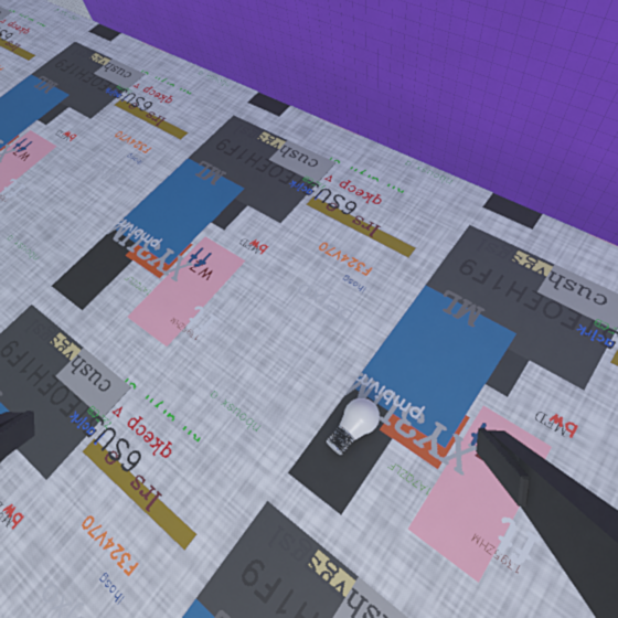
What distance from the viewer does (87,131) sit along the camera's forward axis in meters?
0.535

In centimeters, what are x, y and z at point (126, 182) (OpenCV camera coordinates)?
(-18.3, -12.7, 49.1)

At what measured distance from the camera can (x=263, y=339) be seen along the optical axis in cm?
39.0

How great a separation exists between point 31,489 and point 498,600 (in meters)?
0.322

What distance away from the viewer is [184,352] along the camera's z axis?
392mm

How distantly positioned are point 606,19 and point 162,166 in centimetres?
49.0

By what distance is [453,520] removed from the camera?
1.025 feet

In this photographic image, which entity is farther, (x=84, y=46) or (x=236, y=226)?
(x=84, y=46)

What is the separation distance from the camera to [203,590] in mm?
310

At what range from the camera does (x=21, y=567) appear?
33.0cm

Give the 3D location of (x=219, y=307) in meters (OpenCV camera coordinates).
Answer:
(-0.075, -0.001, 0.409)

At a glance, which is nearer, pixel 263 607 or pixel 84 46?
pixel 263 607

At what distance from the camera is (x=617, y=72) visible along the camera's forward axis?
21.60 inches

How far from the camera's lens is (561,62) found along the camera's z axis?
578 mm

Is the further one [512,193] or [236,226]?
[512,193]

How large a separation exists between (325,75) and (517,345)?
2.144 ft

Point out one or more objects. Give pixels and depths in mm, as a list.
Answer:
- bulb (354, 424): 328 mm

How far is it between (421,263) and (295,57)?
610mm
